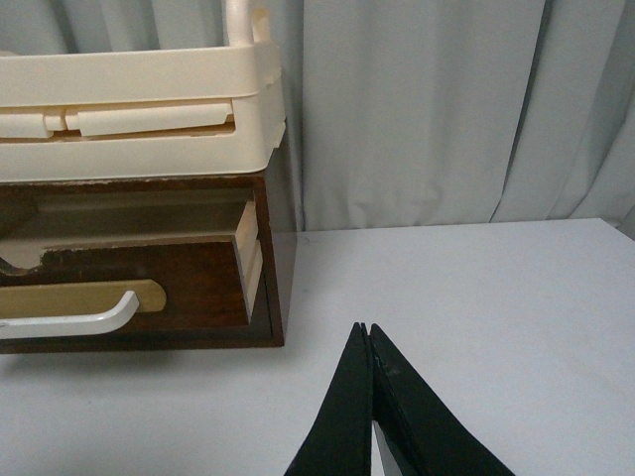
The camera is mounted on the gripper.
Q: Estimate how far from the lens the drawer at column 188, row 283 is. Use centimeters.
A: 30.1 cm
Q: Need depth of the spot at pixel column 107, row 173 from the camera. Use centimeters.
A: 35.5 cm
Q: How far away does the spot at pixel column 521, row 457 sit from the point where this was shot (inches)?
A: 14.1 in
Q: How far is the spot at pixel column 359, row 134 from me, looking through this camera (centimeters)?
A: 62.2 cm
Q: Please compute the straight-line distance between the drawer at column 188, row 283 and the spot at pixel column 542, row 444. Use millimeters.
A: 355 mm
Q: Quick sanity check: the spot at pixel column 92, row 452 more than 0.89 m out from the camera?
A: no
